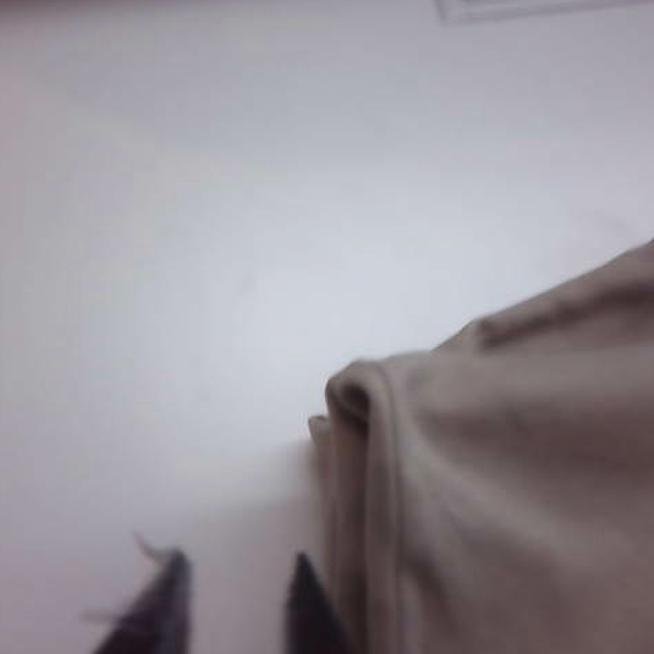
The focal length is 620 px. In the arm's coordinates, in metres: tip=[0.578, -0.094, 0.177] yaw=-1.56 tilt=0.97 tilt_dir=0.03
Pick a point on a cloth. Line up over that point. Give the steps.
Cloth: pixel (525, 469)
Where the gripper would land: (273, 611)
Error right in the image ≈ 0.077 m
Error up in the image ≈ 0.040 m
Image right, in the arm's axes = (cos(yaw), sin(yaw)) = (cos(-1.56), sin(-1.56)) = (0.011, -1.000)
Image up, in the arm's axes = (-sin(yaw), cos(yaw)) = (1.000, 0.011)
Move = error right * image right + error up * image up = 0.077 * (0.011, -1.000) + 0.040 * (1.000, 0.011) = (0.041, -0.077) m
New position = tip + move = (0.578, -0.094) + (0.041, -0.077) = (0.619, -0.171) m
Distance to move = sqrt(0.041^2 + (-0.077)^2) = 0.087 m
Lined up before moving (within 0.02 m)? 0.087 >= 0.02, so no
